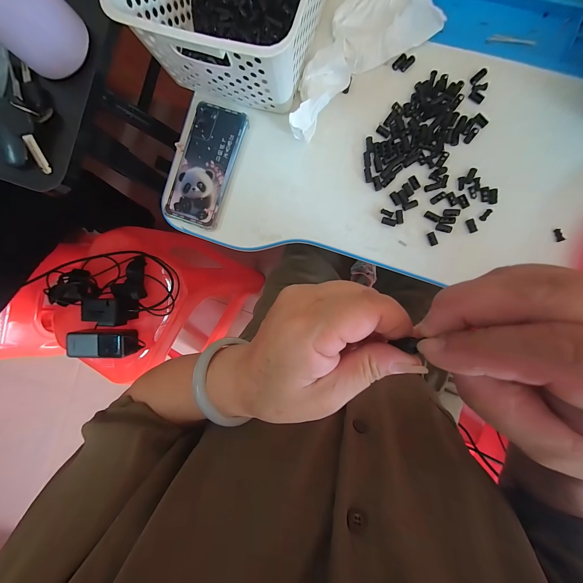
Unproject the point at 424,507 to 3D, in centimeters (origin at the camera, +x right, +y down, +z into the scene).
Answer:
(10.0, 16.2, 19.1)

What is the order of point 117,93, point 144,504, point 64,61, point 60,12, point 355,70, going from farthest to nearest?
point 117,93, point 355,70, point 64,61, point 60,12, point 144,504

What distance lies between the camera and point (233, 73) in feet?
0.972

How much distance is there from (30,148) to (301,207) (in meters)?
0.308

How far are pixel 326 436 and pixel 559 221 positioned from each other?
39.1 cm

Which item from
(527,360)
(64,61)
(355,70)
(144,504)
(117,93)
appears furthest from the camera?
(117,93)

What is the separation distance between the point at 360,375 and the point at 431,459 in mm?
158

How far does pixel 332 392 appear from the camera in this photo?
13.2cm

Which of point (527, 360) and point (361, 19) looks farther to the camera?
point (361, 19)

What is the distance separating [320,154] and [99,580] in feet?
1.413

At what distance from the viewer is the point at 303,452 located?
0.671ft

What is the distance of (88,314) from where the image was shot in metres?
0.515

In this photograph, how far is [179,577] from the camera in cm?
14.4

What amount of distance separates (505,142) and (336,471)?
431 millimetres

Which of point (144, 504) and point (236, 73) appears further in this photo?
point (236, 73)

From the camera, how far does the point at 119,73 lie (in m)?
0.396

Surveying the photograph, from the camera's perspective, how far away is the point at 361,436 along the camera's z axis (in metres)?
0.226

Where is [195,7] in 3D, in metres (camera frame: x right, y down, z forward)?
(-0.137, -0.404, 0.362)

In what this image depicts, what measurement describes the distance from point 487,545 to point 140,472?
250 millimetres

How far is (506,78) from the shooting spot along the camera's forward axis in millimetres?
325

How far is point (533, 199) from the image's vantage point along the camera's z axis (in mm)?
323

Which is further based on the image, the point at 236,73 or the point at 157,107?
the point at 157,107

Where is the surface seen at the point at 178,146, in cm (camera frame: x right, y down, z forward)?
(-16.3, -21.0, 36.8)
